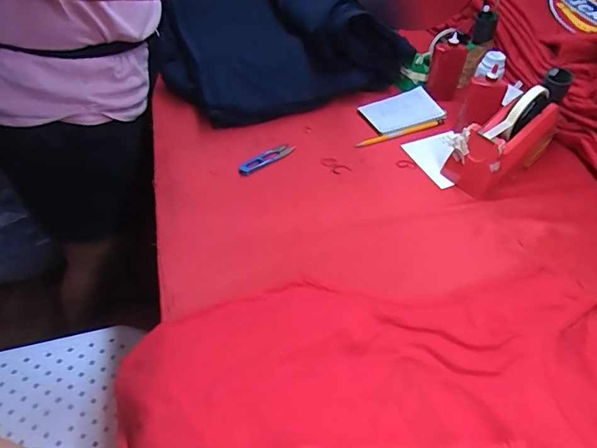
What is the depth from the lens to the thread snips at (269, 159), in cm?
68.4
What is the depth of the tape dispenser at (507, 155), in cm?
66.6
